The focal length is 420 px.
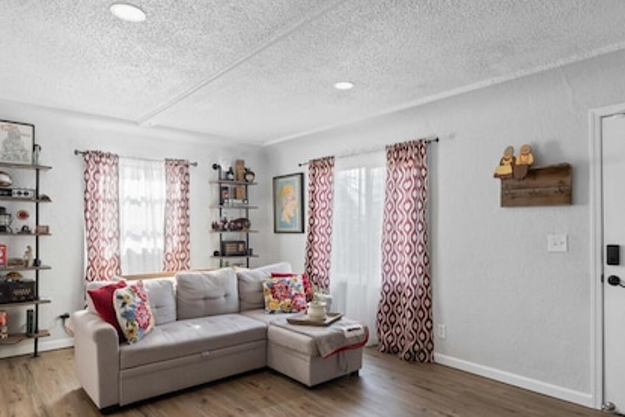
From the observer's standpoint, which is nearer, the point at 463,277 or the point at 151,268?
the point at 463,277

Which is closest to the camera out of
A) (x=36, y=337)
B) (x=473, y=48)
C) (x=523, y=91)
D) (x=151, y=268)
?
(x=473, y=48)

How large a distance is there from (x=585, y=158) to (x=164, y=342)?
345 cm

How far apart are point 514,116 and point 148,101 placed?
3.24 m

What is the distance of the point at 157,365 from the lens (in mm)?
3147

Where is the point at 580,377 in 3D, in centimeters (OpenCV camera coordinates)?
(199, 126, 302)

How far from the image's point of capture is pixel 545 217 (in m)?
3.27

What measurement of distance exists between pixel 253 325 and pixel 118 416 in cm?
124

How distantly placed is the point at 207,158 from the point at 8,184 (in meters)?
2.24

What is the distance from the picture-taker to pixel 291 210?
5.77 meters

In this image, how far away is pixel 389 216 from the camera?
4387 millimetres

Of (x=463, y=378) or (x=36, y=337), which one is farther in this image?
(x=36, y=337)

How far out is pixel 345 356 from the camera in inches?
141

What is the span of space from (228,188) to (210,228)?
1.98 feet

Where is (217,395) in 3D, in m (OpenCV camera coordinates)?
(-0.74, 1.47, 3.26)

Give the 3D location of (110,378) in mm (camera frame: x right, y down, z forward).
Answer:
(-1427, 1213, 2966)

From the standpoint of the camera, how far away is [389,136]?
449cm

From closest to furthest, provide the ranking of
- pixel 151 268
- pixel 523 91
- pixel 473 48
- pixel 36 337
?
pixel 473 48
pixel 523 91
pixel 36 337
pixel 151 268

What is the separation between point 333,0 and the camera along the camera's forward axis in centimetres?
222

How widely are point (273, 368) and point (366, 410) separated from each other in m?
1.06

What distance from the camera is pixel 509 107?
11.5ft

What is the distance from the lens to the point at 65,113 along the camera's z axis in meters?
4.34
